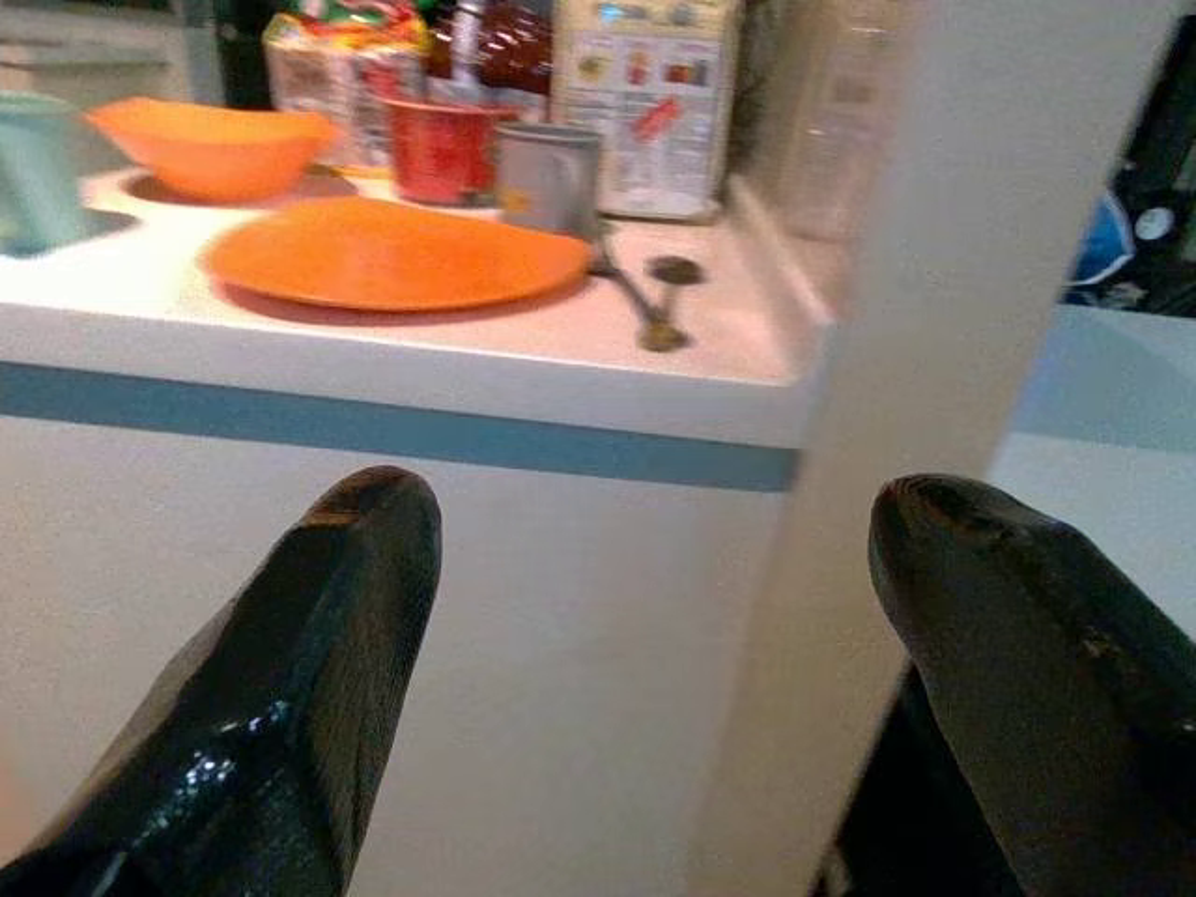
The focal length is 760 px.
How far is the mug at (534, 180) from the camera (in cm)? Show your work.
True size: about 7.7 cm
Endpoints: (497, 179), (596, 183)
Apparent size = sqrt((596 - 497)^2 + (183 - 179)^2) = 99 px
Depth = focal length * true size / apparent size = 760 * 7.7 / 99 = 59.1 cm
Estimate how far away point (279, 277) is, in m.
0.427
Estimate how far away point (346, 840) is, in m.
0.070
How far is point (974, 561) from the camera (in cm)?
7.8
